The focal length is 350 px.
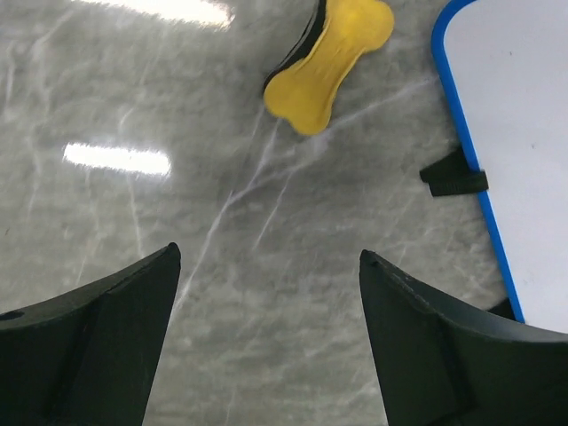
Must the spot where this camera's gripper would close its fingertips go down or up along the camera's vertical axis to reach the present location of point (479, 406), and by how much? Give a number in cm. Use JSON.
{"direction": "down", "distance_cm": 1.6}

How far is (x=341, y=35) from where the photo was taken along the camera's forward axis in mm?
168

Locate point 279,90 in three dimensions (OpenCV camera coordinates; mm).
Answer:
(-2, -63, 175)

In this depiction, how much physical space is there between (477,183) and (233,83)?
0.484 feet

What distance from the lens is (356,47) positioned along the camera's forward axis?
171 mm

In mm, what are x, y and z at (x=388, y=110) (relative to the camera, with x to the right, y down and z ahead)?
(63, -62, 206)

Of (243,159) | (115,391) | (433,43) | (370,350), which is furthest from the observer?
(370,350)

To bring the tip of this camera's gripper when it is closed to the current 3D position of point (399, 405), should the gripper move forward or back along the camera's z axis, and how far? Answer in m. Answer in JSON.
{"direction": "back", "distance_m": 0.053}

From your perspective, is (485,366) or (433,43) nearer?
(485,366)

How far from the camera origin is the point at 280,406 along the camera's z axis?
0.30 meters

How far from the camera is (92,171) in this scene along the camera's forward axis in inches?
7.70

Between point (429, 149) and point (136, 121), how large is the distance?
176mm

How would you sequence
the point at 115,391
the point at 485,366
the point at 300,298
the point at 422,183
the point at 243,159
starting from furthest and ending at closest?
1. the point at 300,298
2. the point at 422,183
3. the point at 243,159
4. the point at 115,391
5. the point at 485,366

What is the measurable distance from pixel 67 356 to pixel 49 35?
0.538 ft

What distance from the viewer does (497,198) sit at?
21.1cm

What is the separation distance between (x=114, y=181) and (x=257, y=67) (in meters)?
0.10

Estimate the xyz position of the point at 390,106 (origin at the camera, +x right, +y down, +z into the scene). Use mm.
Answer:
(64, -64, 206)

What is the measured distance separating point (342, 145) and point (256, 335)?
153mm

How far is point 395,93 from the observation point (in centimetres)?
20.3

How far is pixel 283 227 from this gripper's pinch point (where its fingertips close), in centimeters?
7.9

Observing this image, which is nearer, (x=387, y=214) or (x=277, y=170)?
(x=277, y=170)

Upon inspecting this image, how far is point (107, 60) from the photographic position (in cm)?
17.4

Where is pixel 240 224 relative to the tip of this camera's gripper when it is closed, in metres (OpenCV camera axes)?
(-0.021, -0.012, 0.073)

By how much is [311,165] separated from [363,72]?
0.06m

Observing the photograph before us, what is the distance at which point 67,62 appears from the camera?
0.17 meters

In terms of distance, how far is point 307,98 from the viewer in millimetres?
178

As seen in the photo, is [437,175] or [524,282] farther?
[524,282]
